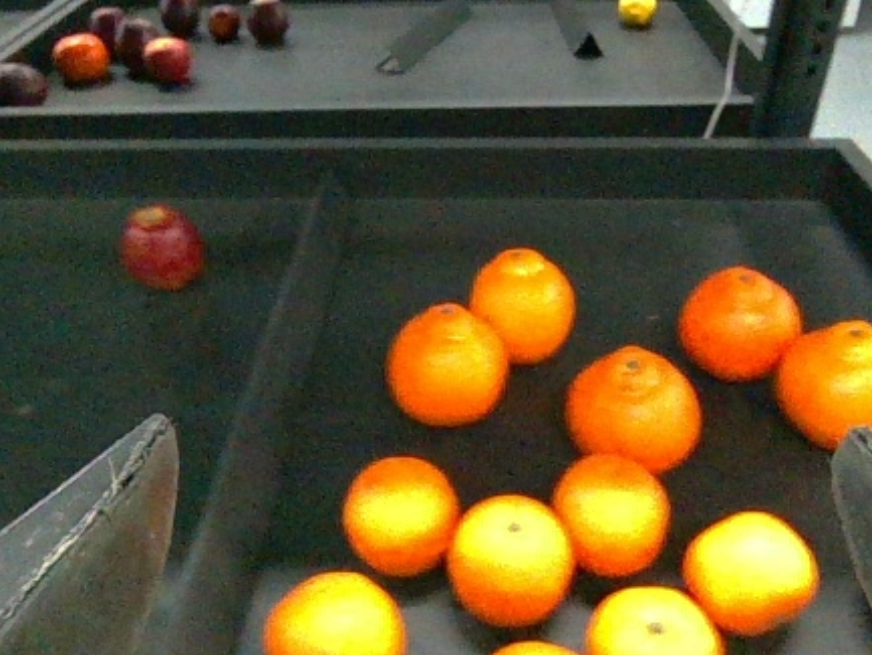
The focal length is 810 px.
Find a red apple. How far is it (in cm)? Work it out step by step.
Position in the image: (162, 248)
Edges: (121, 247), (204, 247)
Apparent span = 204 − 121 = 83 px
Actual span ≈ 8.1 cm
Distance from the camera = focal length × actual span / apparent span = 810 × 8.1 / 83 = 79.0 cm
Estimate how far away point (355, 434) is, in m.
0.65
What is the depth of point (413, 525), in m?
0.52
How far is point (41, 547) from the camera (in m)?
0.07
